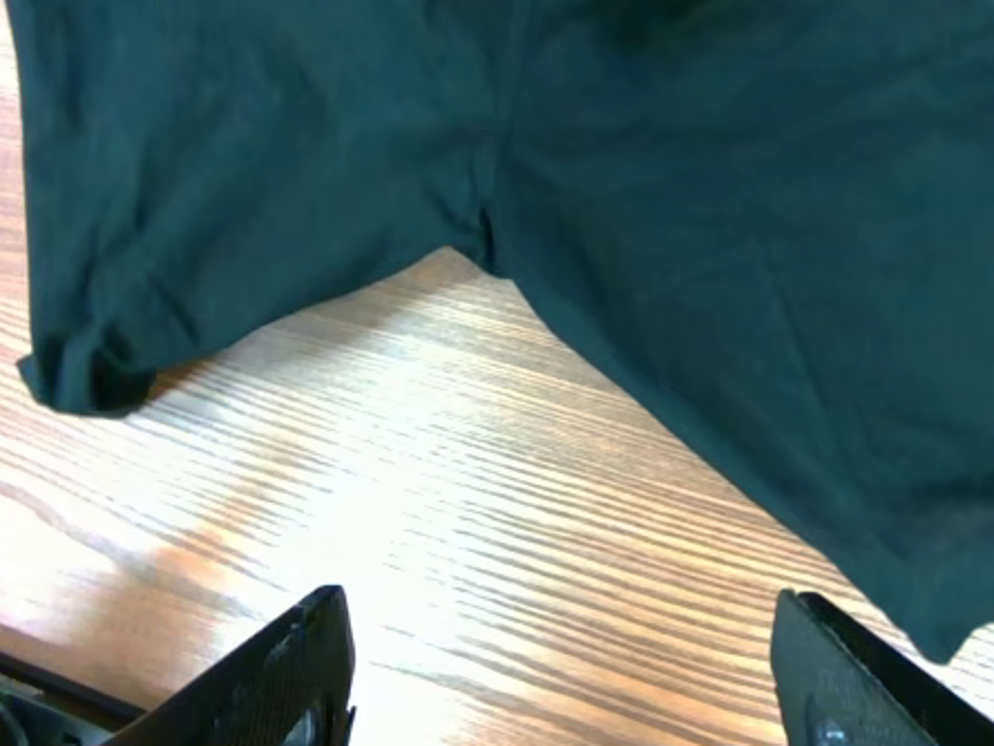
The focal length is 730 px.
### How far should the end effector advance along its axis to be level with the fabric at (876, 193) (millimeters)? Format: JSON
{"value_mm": 229}

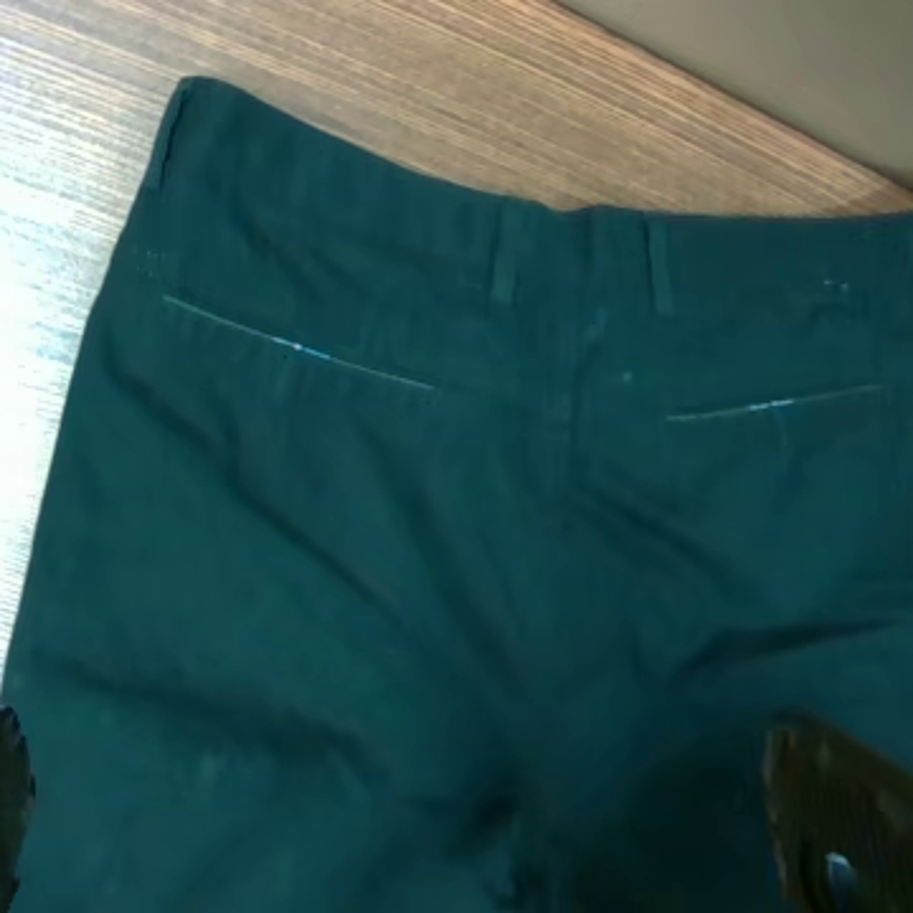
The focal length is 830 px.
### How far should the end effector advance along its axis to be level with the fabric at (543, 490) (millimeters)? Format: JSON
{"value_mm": 279}

